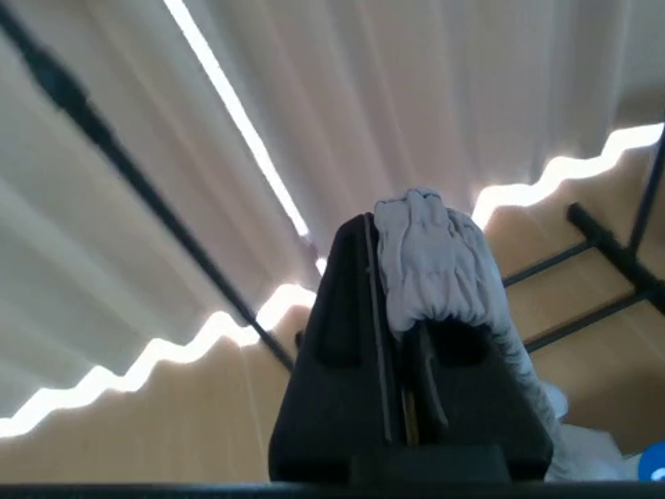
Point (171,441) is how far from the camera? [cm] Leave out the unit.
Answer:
104.1
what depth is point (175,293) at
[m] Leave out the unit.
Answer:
1.025
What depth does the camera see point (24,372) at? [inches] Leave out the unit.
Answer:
40.7
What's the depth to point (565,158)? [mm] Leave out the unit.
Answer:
1089
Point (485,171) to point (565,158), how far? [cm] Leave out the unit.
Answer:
22.9
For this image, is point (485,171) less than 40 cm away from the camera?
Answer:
Nope
